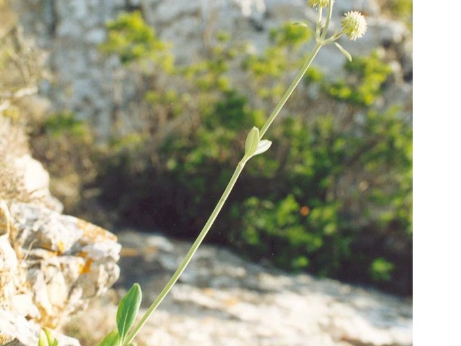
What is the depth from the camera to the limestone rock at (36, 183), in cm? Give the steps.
Edges: (29, 154), (53, 210)
Actual size parallel to the image plane ≈ 5.1 cm
Size in pixels = √((53 - 29)² + (210 - 154)²) = 61 px
Focal length ≈ 1070 px
Depth = focal length × actual size / size in pixels = 1070 × 5.1 / 61 = 89.5 cm
